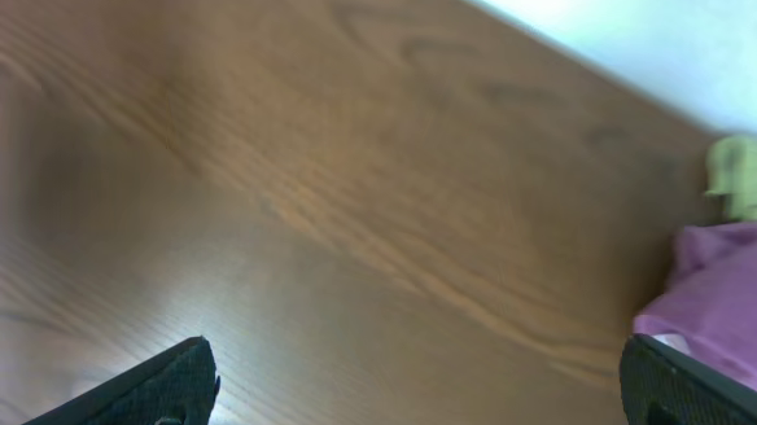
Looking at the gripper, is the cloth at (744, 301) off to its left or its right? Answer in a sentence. To reach the cloth at (744, 301), the hand has to go right.
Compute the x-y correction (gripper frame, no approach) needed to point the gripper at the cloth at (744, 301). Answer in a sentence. Aligning the claw with the cloth at (744, 301) in the end effector's frame takes 32.0cm to the right and 17.1cm down.
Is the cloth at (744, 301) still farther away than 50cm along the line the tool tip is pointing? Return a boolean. False
